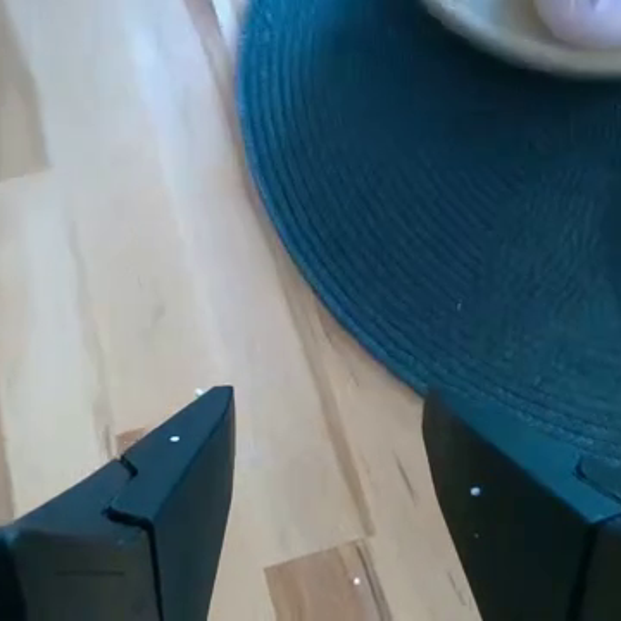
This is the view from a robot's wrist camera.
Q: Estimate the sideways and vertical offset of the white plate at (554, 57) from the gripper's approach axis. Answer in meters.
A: To center the white plate at (554, 57) on the tool axis, the gripper moves 0.102 meters to the right and 0.074 meters up.
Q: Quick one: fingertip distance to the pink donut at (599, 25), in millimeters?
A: The gap is 215 millimeters.
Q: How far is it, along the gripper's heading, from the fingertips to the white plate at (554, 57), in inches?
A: Estimated 6.3 inches.
